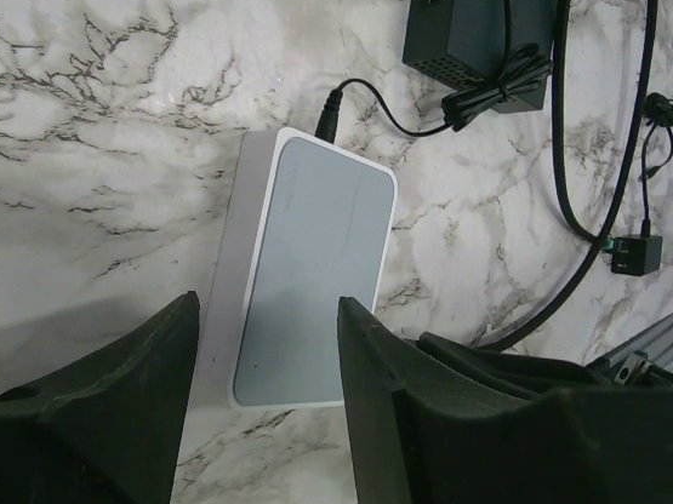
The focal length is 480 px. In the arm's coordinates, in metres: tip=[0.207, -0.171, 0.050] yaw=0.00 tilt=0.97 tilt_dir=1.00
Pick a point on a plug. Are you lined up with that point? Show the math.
Plug: at (637, 252)
Spot straight below the gripper: (231, 297)
Gap right in the image ~ 0.430 m
Gap up in the image ~ -0.015 m (measured parallel to the ground, though from here the point appears above the landing spot)
Image right, in the arm's axes = (cos(yaw), sin(yaw)) = (cos(0.00), sin(0.00)) = (1.000, 0.000)
Image up, in the arm's axes = (-sin(yaw), cos(yaw)) = (0.000, 1.000)
Move = gap right * image right + gap up * image up = 0.430 * (1.000, 0.000) + (-0.015) * (0.000, 1.000) = (0.430, -0.015) m
Goal = tip + move = (0.207, -0.171) + (0.430, -0.015) = (0.637, -0.186) m
Distance to move = sqrt(0.430**2 + (-0.015)**2) = 0.430 m
Lined up (within 0.02 m)? 0.430 >= 0.02, so no
